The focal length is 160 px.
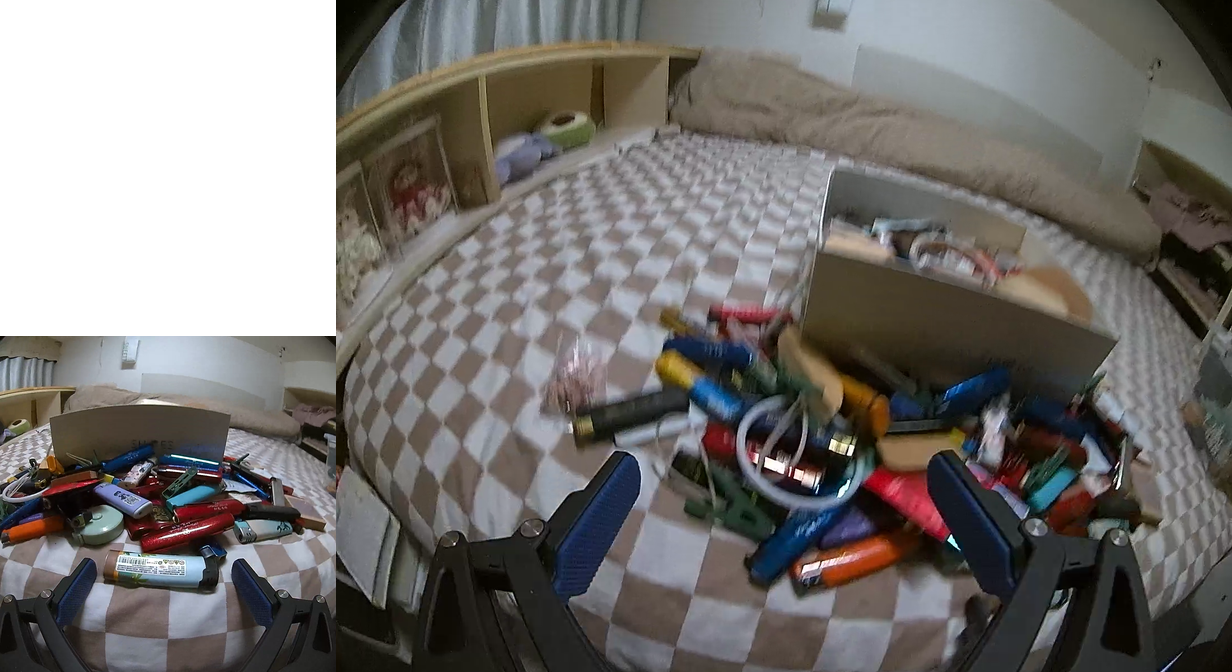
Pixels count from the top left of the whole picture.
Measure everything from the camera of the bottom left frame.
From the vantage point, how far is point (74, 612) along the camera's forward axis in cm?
6.2

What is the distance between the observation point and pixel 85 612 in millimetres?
74

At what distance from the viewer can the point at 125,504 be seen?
14.4 cm

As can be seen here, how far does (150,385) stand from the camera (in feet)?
3.522

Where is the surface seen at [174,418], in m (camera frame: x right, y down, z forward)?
(0.010, -0.129, 0.215)

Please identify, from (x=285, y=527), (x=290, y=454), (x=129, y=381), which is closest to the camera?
(x=285, y=527)

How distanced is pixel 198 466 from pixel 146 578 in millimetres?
156

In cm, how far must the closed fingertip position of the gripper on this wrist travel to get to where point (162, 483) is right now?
9.0

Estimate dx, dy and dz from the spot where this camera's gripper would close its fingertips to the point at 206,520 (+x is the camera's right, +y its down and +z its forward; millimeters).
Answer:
(34, -31, 5)

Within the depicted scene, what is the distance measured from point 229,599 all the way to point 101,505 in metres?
0.143

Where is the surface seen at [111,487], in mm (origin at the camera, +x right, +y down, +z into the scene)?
(-63, -19, 171)

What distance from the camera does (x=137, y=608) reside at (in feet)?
0.270

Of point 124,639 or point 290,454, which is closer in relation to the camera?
point 124,639

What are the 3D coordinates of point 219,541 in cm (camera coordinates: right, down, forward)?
(4.7, 3.4, 13.7)

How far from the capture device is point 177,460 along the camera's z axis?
0.694 feet

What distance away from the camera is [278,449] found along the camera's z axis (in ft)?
2.262

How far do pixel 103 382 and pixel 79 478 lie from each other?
4.449ft

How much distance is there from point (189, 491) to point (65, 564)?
0.143 m

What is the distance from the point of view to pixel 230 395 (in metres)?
1.125

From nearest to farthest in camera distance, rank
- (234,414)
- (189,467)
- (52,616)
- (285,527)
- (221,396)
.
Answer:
(52,616) → (285,527) → (189,467) → (234,414) → (221,396)

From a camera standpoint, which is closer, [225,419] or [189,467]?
[189,467]

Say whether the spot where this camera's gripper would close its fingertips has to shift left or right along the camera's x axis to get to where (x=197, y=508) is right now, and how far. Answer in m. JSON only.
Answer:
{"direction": "right", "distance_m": 0.029}

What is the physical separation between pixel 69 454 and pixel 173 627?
262mm

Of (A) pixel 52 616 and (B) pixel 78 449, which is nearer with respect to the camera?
(A) pixel 52 616

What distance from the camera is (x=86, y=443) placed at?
0.733ft

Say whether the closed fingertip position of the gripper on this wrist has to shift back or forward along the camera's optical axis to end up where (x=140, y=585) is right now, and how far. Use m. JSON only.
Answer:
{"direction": "back", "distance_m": 0.031}

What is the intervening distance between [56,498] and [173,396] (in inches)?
47.60
